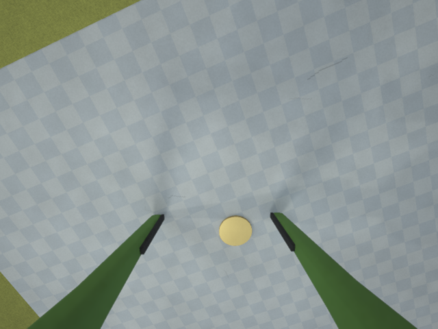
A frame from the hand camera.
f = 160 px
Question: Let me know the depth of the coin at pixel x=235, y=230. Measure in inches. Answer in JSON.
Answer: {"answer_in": 4.7}

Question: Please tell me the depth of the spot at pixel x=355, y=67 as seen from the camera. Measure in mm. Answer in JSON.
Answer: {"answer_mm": 97}

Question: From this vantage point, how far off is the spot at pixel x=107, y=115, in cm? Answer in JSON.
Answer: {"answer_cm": 10.1}

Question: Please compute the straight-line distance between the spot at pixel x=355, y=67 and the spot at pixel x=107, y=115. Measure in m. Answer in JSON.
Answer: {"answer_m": 0.153}

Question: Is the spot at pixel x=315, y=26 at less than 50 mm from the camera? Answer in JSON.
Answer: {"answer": false}

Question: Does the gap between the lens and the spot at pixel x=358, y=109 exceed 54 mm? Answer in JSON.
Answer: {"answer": true}

